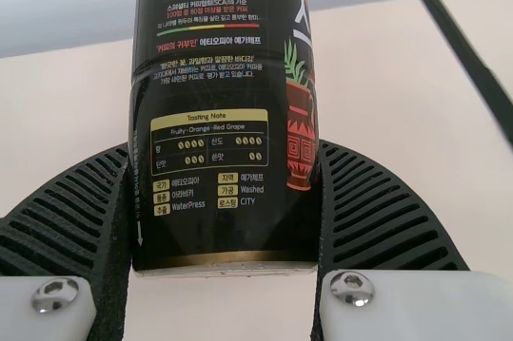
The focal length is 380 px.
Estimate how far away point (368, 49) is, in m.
0.342
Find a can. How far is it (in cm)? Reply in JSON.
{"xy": [223, 123], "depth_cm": 9.7}
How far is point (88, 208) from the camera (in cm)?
9.1
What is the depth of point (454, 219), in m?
0.241
